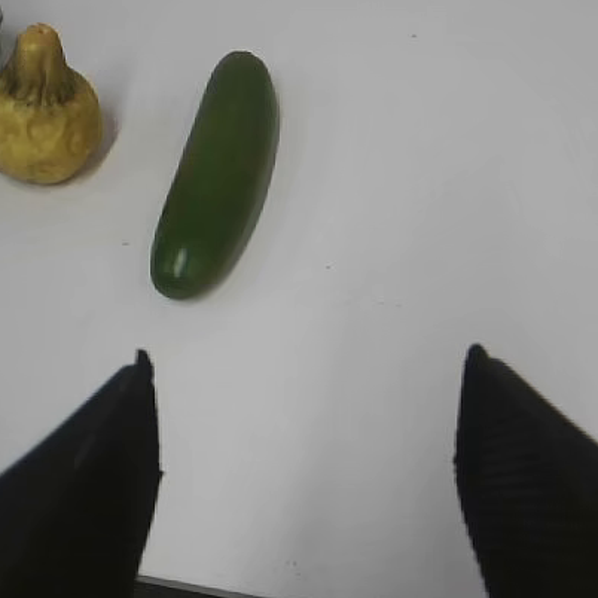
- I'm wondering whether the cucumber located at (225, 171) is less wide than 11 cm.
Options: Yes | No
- Yes
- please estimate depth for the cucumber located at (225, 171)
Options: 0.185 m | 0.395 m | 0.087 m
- 0.395 m
